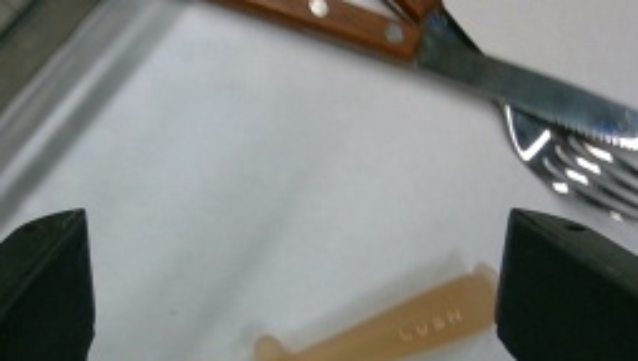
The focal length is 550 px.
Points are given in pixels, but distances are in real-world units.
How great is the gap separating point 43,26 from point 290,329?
123 mm

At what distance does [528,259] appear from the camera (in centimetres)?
9.4

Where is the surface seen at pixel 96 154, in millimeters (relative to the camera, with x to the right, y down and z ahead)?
(-75, -9, 176)

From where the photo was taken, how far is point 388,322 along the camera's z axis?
176 mm

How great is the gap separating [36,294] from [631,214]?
7.77 inches

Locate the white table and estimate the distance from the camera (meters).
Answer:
[262,201], 0.183 meters

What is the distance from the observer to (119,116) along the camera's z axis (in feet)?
0.592

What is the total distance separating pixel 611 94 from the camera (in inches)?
8.37

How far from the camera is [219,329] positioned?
17.1 cm

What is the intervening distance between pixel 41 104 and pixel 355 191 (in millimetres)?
111

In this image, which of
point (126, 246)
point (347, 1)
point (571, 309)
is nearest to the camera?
point (571, 309)

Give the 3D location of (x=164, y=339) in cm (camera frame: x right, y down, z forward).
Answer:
(-4.9, 5.1, 16.8)

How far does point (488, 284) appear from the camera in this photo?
0.188 metres

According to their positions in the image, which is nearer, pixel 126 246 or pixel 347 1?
pixel 126 246

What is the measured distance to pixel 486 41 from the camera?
8.23 inches

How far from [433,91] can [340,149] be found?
0.040 metres

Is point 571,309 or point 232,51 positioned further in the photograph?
point 232,51

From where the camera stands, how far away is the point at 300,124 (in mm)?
191
